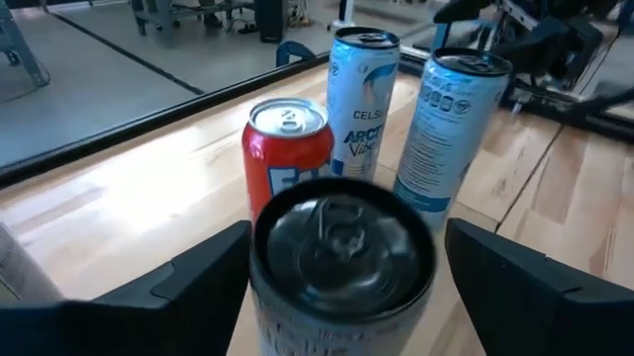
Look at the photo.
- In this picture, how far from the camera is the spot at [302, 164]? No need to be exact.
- Roughly 0.21 m from the viewpoint.
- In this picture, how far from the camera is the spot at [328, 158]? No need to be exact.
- Roughly 0.23 m from the viewpoint.
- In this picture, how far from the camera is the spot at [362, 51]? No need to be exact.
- Roughly 0.24 m from the viewpoint.
